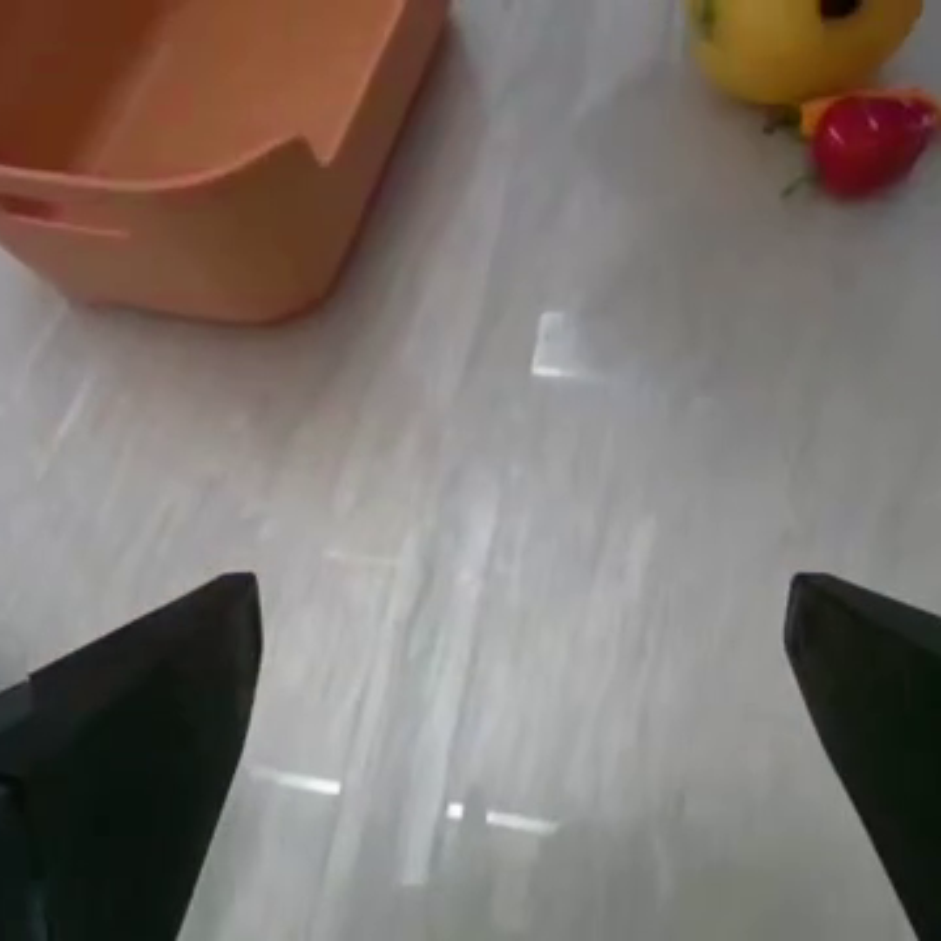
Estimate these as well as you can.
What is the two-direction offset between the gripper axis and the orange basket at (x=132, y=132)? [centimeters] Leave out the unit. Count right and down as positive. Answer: [-13.6, -7.0]
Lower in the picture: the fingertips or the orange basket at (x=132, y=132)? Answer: the fingertips
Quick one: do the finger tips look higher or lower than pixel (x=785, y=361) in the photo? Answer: lower
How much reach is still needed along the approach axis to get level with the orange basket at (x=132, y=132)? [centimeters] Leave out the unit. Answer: 25.7
